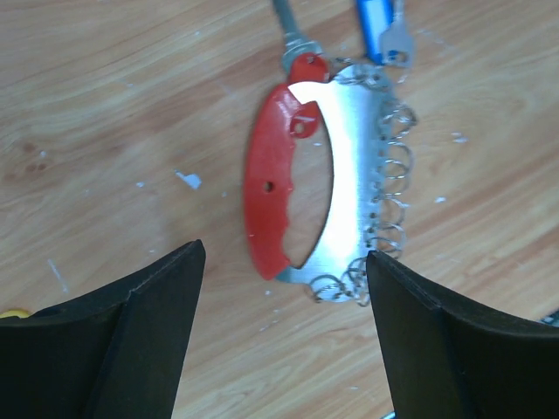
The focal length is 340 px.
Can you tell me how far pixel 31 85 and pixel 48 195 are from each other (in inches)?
2.27

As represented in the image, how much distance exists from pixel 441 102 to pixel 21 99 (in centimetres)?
24.5

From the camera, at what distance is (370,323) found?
243 millimetres

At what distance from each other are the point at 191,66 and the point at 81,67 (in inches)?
2.23

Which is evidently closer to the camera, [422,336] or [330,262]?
[422,336]

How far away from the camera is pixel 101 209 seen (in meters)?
0.193

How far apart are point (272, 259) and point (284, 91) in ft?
0.334

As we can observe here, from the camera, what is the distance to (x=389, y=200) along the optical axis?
22.8 cm

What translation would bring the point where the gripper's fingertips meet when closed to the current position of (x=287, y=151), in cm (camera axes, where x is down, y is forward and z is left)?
(-5.5, 5.6, -0.2)

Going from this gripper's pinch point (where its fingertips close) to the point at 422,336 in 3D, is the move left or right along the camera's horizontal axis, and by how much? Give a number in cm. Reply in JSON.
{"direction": "right", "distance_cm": 3.6}

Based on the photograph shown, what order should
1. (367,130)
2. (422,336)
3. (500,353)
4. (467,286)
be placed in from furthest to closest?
(467,286)
(367,130)
(422,336)
(500,353)

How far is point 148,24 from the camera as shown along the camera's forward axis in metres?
0.180

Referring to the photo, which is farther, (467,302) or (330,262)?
(330,262)

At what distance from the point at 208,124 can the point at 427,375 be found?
0.165 metres

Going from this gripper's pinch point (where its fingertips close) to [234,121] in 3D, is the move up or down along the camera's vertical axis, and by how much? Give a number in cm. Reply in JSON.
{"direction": "up", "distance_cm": 7.1}

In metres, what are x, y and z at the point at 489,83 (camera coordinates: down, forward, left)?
(-0.087, 0.226, -0.137)

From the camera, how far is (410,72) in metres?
0.214

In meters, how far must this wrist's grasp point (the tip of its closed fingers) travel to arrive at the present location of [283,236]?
0.068

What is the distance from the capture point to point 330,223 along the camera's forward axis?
221mm

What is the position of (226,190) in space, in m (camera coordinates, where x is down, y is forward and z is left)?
(-0.013, 0.205, 0.035)

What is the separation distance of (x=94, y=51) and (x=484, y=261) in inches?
11.31

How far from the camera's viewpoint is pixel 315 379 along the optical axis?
0.243m

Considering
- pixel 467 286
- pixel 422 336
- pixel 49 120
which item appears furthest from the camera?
pixel 467 286

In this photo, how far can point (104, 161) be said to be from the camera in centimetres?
18.9

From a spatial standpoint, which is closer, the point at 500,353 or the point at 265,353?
the point at 500,353

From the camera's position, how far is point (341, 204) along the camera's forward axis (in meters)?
0.220

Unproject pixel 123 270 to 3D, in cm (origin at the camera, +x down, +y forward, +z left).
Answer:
(3.4, 20.2, 9.6)
